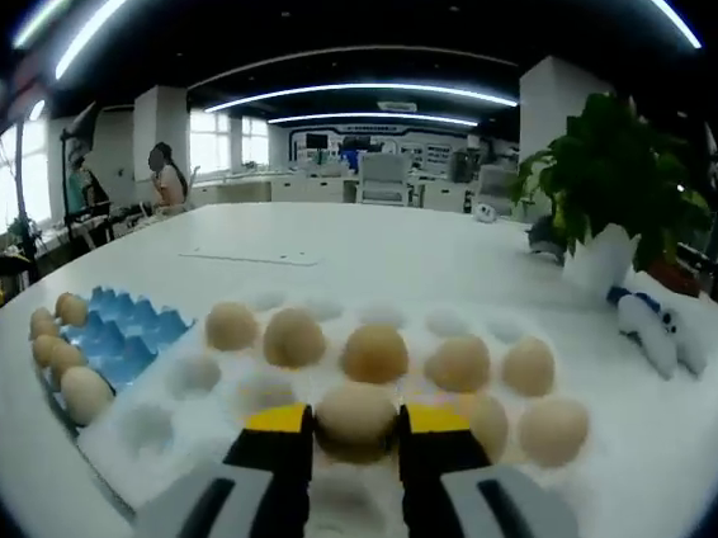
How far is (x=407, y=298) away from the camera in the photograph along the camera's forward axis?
30.0 cm

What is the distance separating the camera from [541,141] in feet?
7.38

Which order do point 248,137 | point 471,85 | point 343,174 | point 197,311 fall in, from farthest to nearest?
point 248,137, point 471,85, point 343,174, point 197,311

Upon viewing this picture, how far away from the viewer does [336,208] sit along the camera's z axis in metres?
0.87

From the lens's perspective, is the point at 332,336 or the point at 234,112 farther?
the point at 234,112

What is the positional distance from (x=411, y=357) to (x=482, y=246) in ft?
1.44

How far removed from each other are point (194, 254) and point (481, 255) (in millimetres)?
541

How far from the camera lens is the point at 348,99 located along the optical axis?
17.506 ft

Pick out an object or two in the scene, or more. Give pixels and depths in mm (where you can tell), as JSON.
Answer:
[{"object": "blue egg tray", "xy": [118, 338]}, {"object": "white bench", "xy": [365, 255], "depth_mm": 436}, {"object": "white tray", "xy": [150, 428], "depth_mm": 90}, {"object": "potted plant", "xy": [614, 189]}]

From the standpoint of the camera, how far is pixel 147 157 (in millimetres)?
2831

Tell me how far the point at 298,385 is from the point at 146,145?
4567 mm

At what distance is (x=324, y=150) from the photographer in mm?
5297

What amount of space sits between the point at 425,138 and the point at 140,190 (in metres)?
5.96

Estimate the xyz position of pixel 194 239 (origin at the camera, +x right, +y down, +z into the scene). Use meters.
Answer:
(-0.378, -0.073, 0.530)

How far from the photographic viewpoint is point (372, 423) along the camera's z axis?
97 millimetres

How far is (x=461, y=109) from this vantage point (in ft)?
16.42

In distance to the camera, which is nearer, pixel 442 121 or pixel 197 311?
pixel 197 311

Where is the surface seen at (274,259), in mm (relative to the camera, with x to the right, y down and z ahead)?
(-133, -16, 406)
